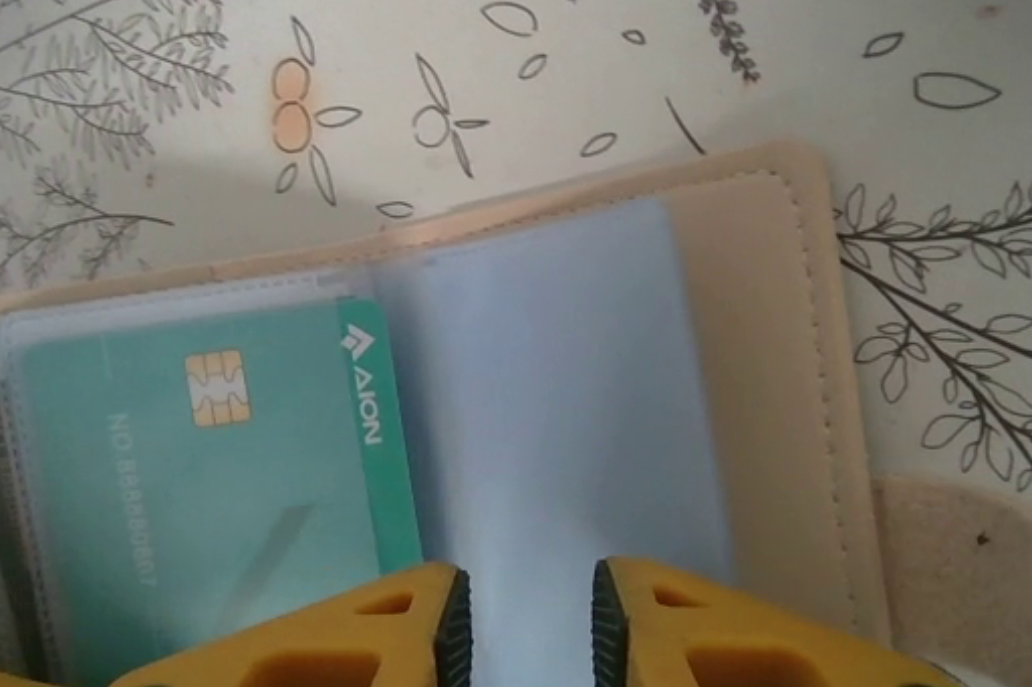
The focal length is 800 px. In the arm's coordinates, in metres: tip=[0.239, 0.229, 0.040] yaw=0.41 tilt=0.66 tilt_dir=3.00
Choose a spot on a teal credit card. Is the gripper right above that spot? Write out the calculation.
Teal credit card: pixel (204, 494)
Spot straight below the gripper: (621, 534)
Offset right in the image: about -0.062 m
Offset up in the image: about 0.001 m
Image right, in the arm's axes = (cos(yaw), sin(yaw)) = (cos(0.41), sin(0.41)) = (0.917, 0.399)
Image up, in the arm's axes = (-sin(yaw), cos(yaw)) = (-0.399, 0.917)
Move = offset right * image right + offset up * image up = -0.062 * (0.917, 0.399) + 0.001 * (-0.399, 0.917) = (-0.057, -0.024) m
New position = tip + move = (0.239, 0.229) + (-0.057, -0.024) = (0.182, 0.205) m
Distance to move = sqrt((-0.057)^2 + (-0.024)^2) = 0.062 m
Lined up (within 0.02 m)? 0.062 >= 0.02, so no
